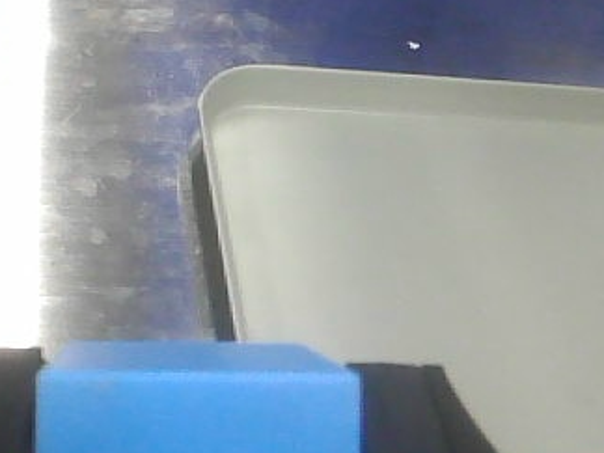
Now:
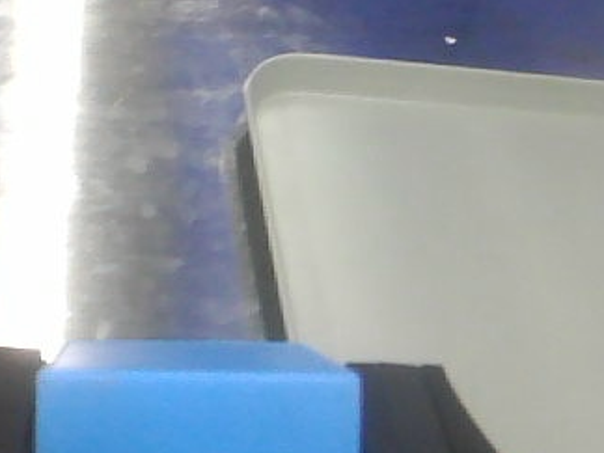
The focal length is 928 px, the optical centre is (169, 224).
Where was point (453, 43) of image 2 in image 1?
[417, 49]
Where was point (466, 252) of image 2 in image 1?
[433, 270]
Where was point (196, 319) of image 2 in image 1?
hidden
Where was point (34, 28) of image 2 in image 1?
out of view
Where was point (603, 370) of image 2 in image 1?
[575, 391]
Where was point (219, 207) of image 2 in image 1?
[173, 230]
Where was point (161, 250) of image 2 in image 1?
[112, 278]
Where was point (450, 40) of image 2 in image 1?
[413, 45]
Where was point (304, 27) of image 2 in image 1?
[263, 35]
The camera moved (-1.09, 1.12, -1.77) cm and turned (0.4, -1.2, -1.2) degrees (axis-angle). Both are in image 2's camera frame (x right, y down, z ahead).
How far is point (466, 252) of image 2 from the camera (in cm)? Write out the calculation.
In image 1: (433, 270)
Lens distortion: small
With the camera's turn undone = (433, 270) rotated by (-0.4, 1.2, 1.2) degrees = (453, 283)
Shift in y = 283 - 252 = 31 px
Pixels from centre = 283 - 224 = 59 px
Depth = (focal length * move down - pixels from centre * move ahead) / shift = (928 * 1.12 - 59 * (-1.77)) / 31 = (1039.36 - (-104.43)) / 31 = 1143.79 / 31 = 36.9 cm
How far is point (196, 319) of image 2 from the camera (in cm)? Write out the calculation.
In image 1: hidden, so can't triangulate
Estimated depth ≈ 33.5 cm
